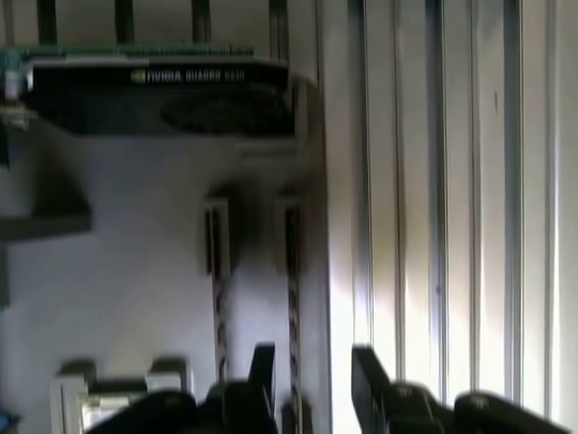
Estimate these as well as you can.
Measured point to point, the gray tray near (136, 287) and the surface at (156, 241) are 1.0 inches apart.
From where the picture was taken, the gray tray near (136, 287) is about 8.3 inches away.
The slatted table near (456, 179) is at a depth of 8.6 inches.
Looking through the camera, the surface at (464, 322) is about 8.8 inches away.
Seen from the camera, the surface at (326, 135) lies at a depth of 8.5 inches.
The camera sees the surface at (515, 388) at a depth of 8.9 inches.
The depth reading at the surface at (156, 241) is 8.3 inches.
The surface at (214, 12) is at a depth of 8.4 inches.
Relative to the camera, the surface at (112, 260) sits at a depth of 8.3 inches.
